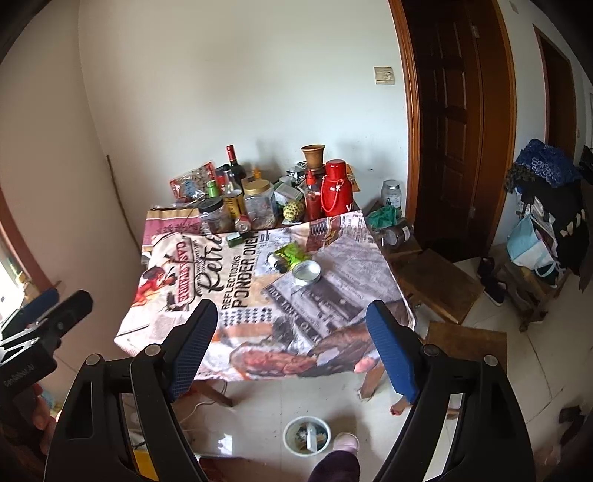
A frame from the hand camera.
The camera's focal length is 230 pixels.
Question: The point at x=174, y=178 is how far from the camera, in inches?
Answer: 39.0 inches

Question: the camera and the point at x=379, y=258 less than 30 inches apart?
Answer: Yes

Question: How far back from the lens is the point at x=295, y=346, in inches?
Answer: 16.6 inches

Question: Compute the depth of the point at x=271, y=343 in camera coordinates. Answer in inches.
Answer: 17.1 inches

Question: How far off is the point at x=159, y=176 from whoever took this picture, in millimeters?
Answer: 978 millimeters

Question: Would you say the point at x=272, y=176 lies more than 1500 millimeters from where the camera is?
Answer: No

